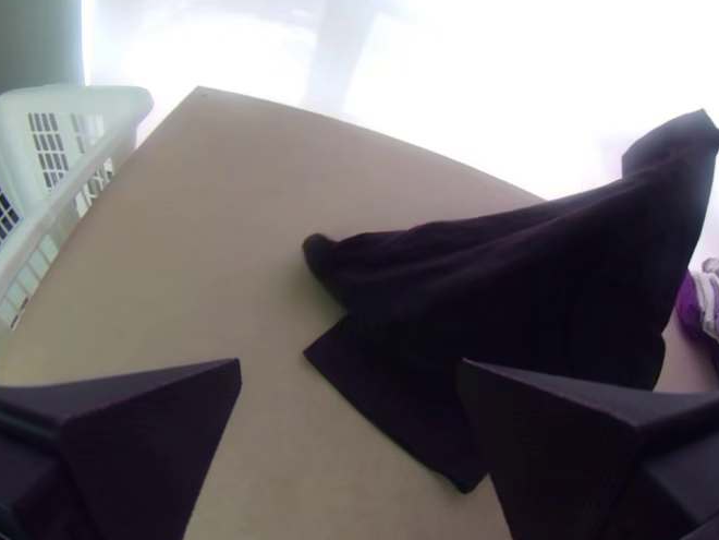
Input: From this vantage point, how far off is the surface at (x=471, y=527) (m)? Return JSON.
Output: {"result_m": 0.241}
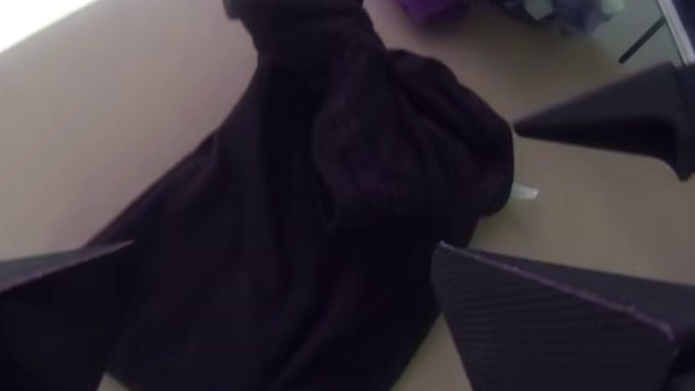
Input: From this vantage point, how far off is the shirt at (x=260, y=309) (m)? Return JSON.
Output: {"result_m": 0.235}
